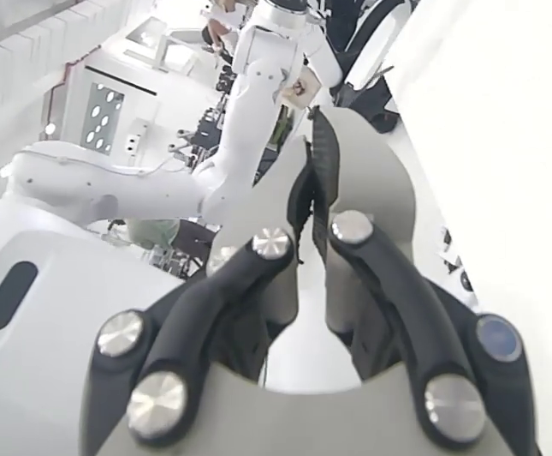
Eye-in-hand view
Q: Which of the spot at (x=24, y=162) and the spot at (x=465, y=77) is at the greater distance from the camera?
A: spot at (x=24, y=162)
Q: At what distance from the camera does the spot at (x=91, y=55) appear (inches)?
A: 199.1
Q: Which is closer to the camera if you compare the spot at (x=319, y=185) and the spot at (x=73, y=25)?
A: spot at (x=319, y=185)
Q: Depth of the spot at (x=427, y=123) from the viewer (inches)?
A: 18.3
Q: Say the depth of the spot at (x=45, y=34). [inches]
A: 161.4
